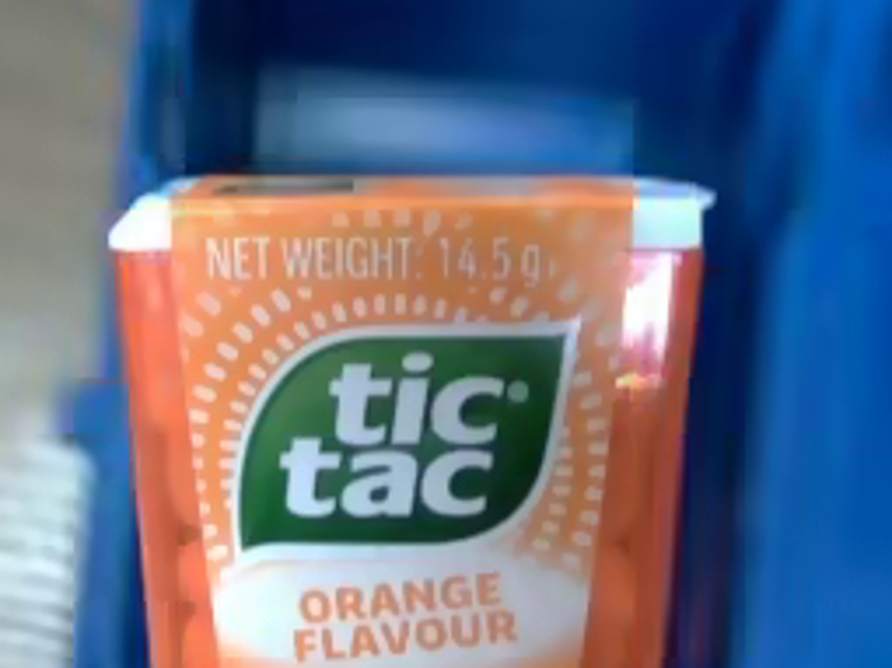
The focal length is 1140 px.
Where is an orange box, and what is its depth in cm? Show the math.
Pixel: (404, 337)
Edges: (148, 592), (666, 592)
Size in the image = 666 − 148 = 518 px
Real size ≈ 3.4 cm
Distance from the camera = focal length × real size / size in the image = 1140 × 3.4 / 518 = 7.5 cm
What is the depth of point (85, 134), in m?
0.24
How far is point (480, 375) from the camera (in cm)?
7.0
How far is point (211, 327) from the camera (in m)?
0.07
